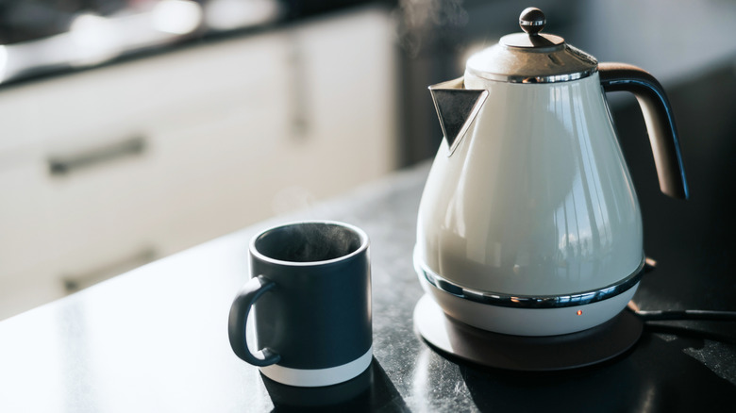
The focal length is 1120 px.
Longest side of the kettle base at 526,345 — how long?
15.6 centimeters
What's the minimum gripper opening that fits around the electric kettle at 538,189?
21.2 centimeters
Distance between the kettle lid at 532,56 and the electric kettle at 538,189 please
9.5 centimeters
I'm about to grab the mug at 308,304. How wide is it?
9.4 centimeters
size check: the kettle lid or the chrome trim at 529,298, which wins?
the chrome trim
